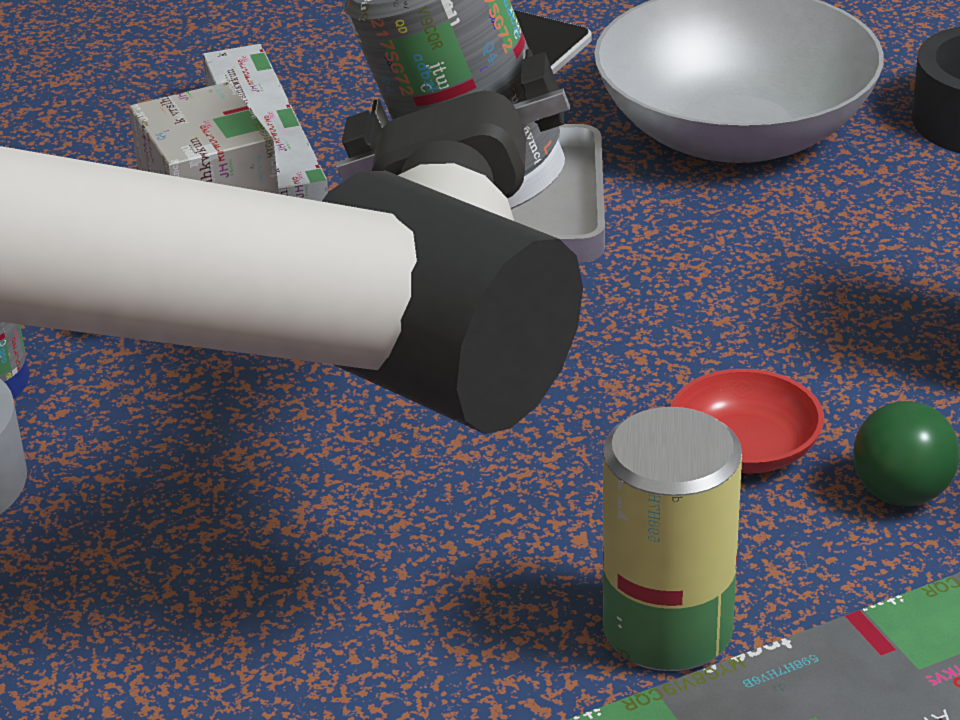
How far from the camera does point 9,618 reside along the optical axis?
45.44 inches

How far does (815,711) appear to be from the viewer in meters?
1.049

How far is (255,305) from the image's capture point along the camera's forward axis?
96.2 cm

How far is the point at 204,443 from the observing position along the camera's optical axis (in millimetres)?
1268

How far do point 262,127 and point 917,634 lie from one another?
1.587 ft

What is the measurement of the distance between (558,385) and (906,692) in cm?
32.5

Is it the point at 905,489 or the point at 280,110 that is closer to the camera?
the point at 905,489

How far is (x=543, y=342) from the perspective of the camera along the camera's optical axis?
1039 millimetres

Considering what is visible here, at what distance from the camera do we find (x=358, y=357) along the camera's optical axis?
3.307 ft

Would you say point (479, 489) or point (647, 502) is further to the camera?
point (479, 489)

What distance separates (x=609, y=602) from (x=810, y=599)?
0.116m

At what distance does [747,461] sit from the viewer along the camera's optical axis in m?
1.204

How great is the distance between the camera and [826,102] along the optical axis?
153.2cm

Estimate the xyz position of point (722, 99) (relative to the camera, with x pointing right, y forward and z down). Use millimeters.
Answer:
(171, 1559, -183)

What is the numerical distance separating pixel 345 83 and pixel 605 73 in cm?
20.7

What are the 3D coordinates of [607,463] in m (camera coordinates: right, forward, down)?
(0.061, 1.054, 0.049)

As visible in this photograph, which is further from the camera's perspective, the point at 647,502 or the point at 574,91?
the point at 574,91
